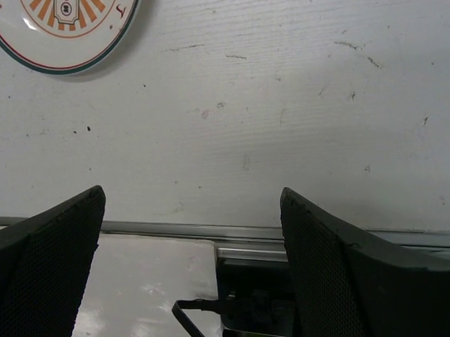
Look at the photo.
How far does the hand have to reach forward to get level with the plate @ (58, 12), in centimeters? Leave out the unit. 19.7
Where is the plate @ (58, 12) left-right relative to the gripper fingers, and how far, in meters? 0.124 to the left
